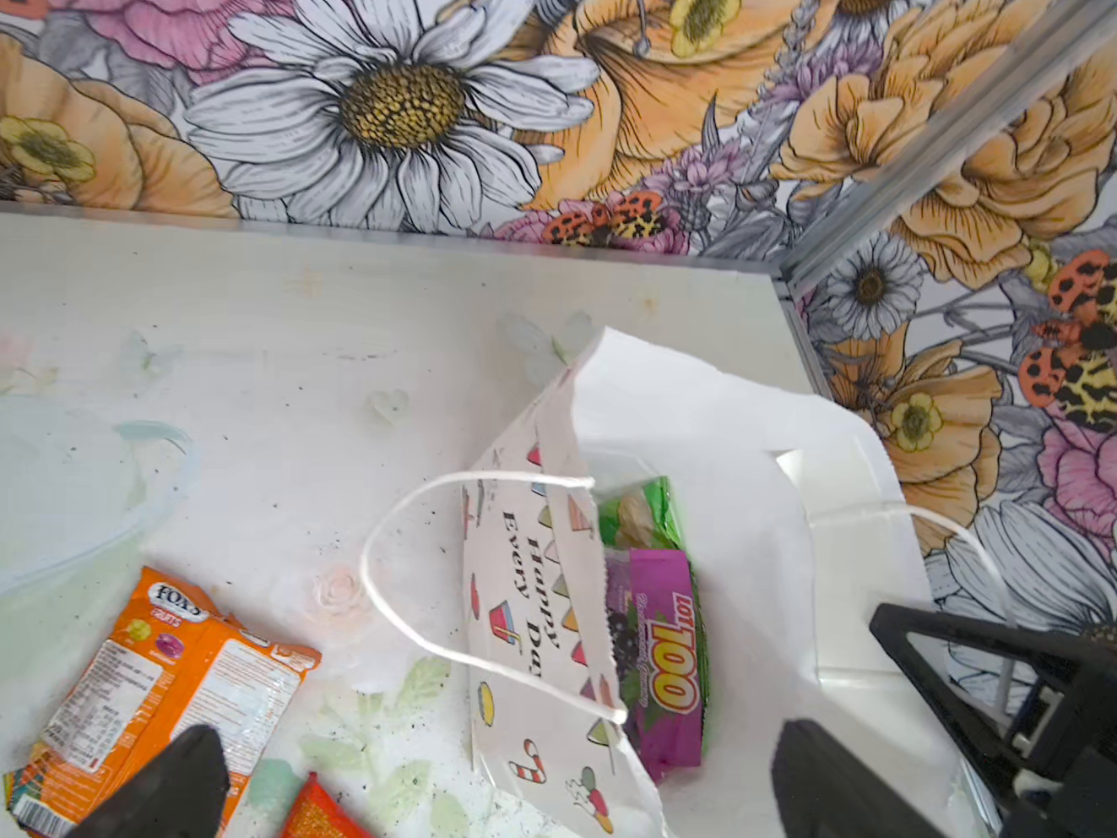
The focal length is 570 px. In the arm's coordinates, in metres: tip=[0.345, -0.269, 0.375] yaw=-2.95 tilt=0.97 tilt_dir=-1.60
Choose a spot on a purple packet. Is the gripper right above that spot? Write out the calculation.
Purple packet: at (646, 595)
Spot straight below the gripper: (343, 748)
Gap right in the image ≈ 0.172 m
Gap up in the image ≈ 0.082 m
Image right, in the arm's axes = (cos(yaw), sin(yaw)) = (cos(-2.95), sin(-2.95)) = (-0.982, -0.190)
Image up, in the arm's axes = (-sin(yaw), cos(yaw)) = (0.190, -0.982)
Move = gap right × image right + gap up × image up = 0.172 × (-0.982, -0.190) + 0.082 × (0.190, -0.982) = (-0.153, -0.113) m
New position = tip + move = (0.345, -0.269) + (-0.153, -0.113) = (0.192, -0.382) m
Distance to move = √((-0.153)² + (-0.113)²) = 0.190 m
Lined up (within 0.02 m)? 0.190 ≥ 0.02, so no
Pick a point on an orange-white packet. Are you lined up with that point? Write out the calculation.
Orange-white packet: at (179, 670)
Spot straight below the gripper: (343, 748)
Gap right in the image ≈ -0.108 m
Gap up in the image ≈ 0.042 m
Image right, in the arm's axes = (cos(yaw), sin(yaw)) = (cos(-2.95), sin(-2.95)) = (-0.982, -0.190)
Image up, in the arm's axes = (-sin(yaw), cos(yaw)) = (0.190, -0.982)
Move = gap right × image right + gap up × image up = -0.108 × (-0.982, -0.190) + 0.042 × (0.190, -0.982) = (0.114, -0.021) m
New position = tip + move = (0.345, -0.269) + (0.114, -0.021) = (0.459, -0.290) m
Distance to move = √(0.114² + (-0.021)²) = 0.116 m
Lined up (within 0.02 m)? 0.116 ≥ 0.02, so no
